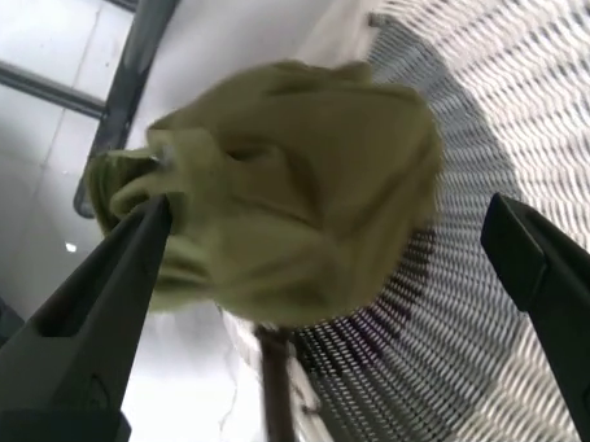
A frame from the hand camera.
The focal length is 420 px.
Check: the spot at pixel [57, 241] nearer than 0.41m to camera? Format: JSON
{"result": false}

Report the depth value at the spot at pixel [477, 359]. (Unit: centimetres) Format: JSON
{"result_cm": 49.2}

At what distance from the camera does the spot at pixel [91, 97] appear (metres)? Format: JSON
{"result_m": 0.544}

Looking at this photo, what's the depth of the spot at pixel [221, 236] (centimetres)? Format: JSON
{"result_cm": 14.4}

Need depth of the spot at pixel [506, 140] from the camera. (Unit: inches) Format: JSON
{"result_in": 15.4}

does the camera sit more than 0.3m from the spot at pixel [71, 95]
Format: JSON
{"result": true}

